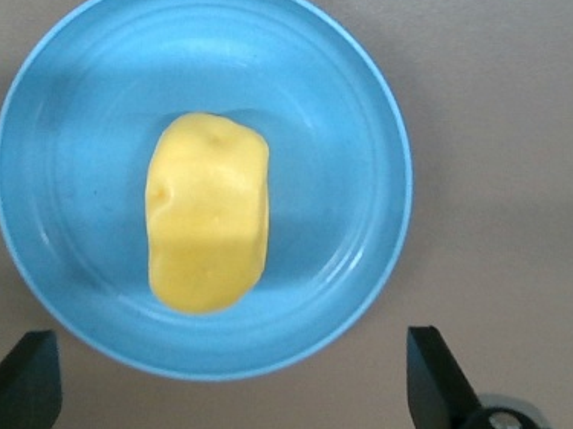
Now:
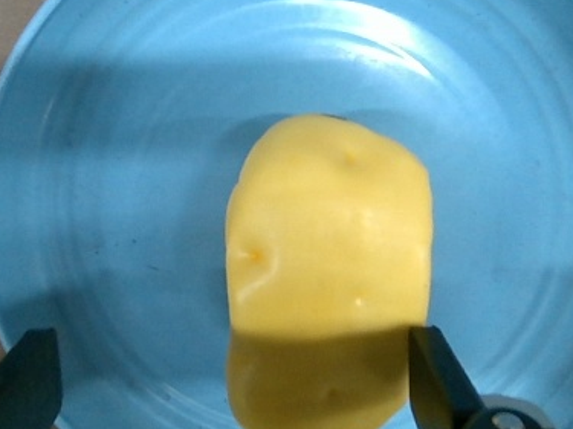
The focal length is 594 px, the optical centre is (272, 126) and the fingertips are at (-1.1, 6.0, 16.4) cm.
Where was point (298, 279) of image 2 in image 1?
[183, 206]
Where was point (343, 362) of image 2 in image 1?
[211, 255]
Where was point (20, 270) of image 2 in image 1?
[22, 212]
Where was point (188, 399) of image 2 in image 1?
[131, 295]
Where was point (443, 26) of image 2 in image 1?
[288, 57]
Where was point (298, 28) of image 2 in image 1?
[199, 57]
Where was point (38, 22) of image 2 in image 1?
[35, 53]
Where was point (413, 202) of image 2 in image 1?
[252, 163]
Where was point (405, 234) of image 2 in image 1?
[246, 181]
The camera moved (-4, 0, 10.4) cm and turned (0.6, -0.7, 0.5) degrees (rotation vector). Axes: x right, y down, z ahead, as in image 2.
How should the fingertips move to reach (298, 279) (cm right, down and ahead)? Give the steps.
Same point in image 1: (183, 206)
Lens distortion: small
Corrected for the turn = (183, 206) rotated by (-0.6, 0.7, -0.5) degrees = (191, 213)
Shift in x = 191 - 298 = -107 px
Pixels from centre = 191 - 272 = -81 px
Depth = (focal length * move right - pixels from centre * move ahead) / shift = (594 * (-4) - (-81) * 10.4) / (-107) = (-2376 - (-842.4)) / (-107) = -1533.6 / (-107) = 14.3 cm
Right of the camera = (x - centre x) * depth / focal length = (298 - 272) * 14.3 / 594 = 0.6 cm
Down from the camera = (y - centre y) * depth / focal length = (279 - 126) * 14.3 / 594 = 3.7 cm
Offset = (right, down, depth) - fingertips = (0.6, 3.7, 14.3) - (-1.1, 6.0, 16.4) = (1.7, -2.3, -2.1) cm
Is that point where the fingertips would close? no
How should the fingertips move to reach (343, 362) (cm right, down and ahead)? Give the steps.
Same point in image 1: (211, 255)
Lens distortion: small
Corrected for the turn = (211, 255) rotated by (-0.6, 0.7, -0.5) degrees = (219, 262)
Shift in x = 219 - 343 = -124 px
Pixels from centre = 219 - 272 = -53 px
Depth = (focal length * move right - pixels from centre * move ahead) / shift = (594 * (-4) - (-53) * 10.4) / (-124) = (-2376 - (-551.2)) / (-124) = -1824.8 / (-124) = 14.7 cm
Right of the camera = (x - centre x) * depth / focal length = (343 - 272) * 14.7 / 594 = 1.8 cm
Down from the camera = (y - centre y) * depth / focal length = (362 - 126) * 14.7 / 594 = 5.8 cm
Offset = (right, down, depth) - fingertips = (1.8, 5.8, 14.7) - (-1.1, 6.0, 16.4) = (2.9, -0.2, -1.7) cm
Is that point where the fingertips would close? maybe
